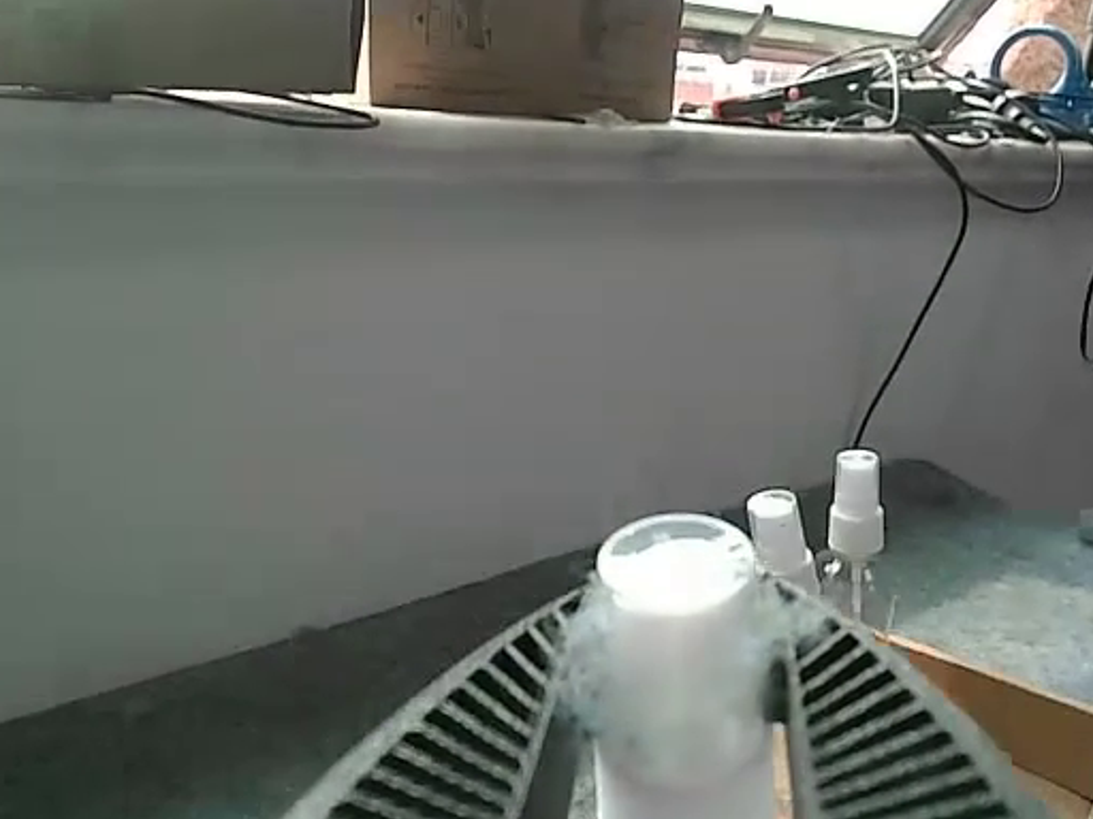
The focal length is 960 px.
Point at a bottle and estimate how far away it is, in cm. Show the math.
Location: (857, 512)
Edge pixels: (829, 540), (882, 538)
Size in pixels = sqrt((882 - 829)^2 + (540 - 538)^2) = 53 px
Real size: about 2.2 cm
Depth = focal length * real size / size in pixels = 960 * 2.2 / 53 = 39.8 cm
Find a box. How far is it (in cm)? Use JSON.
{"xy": [479, 30], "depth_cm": 52.8}
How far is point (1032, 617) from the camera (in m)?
0.61
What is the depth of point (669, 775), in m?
0.12
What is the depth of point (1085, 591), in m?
0.65
